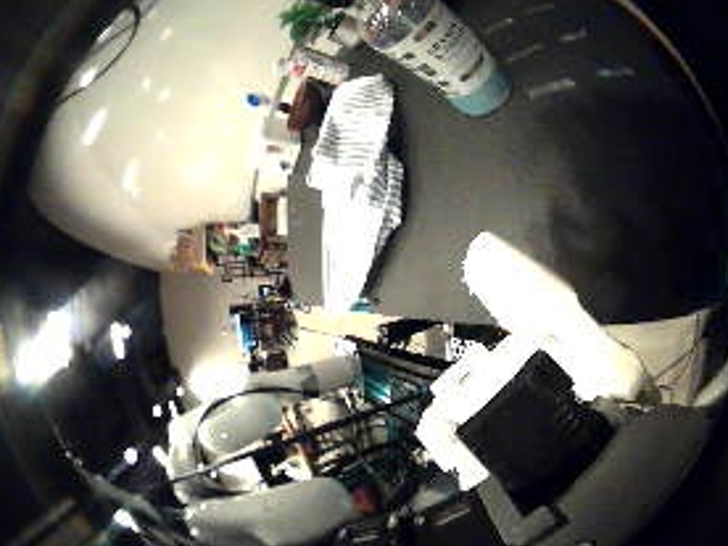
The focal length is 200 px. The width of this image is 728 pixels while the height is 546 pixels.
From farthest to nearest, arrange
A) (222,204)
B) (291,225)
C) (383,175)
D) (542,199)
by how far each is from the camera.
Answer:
1. (222,204)
2. (291,225)
3. (383,175)
4. (542,199)

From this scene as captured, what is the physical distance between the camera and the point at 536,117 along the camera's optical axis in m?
0.11

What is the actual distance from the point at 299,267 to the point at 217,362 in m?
5.82

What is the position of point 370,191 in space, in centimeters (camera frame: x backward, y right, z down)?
(-24.9, 0.7, -10.8)

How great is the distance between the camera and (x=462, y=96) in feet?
0.43

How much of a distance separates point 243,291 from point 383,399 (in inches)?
230.09

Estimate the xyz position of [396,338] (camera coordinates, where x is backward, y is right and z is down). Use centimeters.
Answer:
(-52.7, 8.9, 18.3)

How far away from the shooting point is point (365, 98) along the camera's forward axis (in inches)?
9.54

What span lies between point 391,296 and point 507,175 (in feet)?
0.74

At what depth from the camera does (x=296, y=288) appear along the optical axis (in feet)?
2.56

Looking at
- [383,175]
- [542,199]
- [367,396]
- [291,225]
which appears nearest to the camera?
[542,199]

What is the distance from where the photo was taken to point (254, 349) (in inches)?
193.06

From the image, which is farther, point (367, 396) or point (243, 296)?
point (243, 296)

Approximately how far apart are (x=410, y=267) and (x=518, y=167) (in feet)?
0.59

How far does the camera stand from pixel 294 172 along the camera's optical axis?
0.80m

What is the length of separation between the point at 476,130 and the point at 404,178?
12.1 cm

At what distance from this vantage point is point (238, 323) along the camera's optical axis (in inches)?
173.05

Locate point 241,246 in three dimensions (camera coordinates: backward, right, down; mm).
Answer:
(-1698, -1154, -238)

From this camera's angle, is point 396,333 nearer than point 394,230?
No

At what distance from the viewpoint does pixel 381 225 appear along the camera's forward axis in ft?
0.86

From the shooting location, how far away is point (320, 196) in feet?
1.74

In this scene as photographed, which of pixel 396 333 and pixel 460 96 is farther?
pixel 396 333

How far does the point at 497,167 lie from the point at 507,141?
0.03 metres
